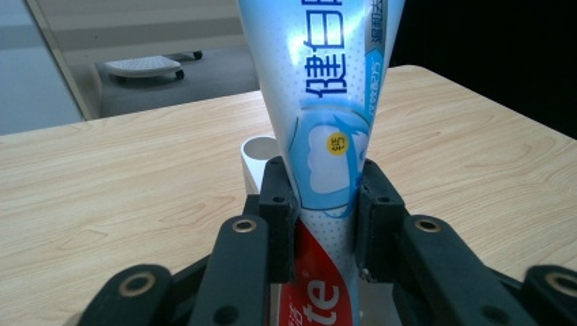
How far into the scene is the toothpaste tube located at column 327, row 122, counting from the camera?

8.0 cm

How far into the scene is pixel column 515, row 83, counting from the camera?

102.2 cm

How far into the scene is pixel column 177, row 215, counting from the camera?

23.8 cm

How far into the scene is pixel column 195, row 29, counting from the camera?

130.4 cm

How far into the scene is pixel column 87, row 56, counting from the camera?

119.9 cm

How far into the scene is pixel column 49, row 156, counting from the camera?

29.2 cm

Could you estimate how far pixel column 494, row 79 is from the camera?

109.0 cm

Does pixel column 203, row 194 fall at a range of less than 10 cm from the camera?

no

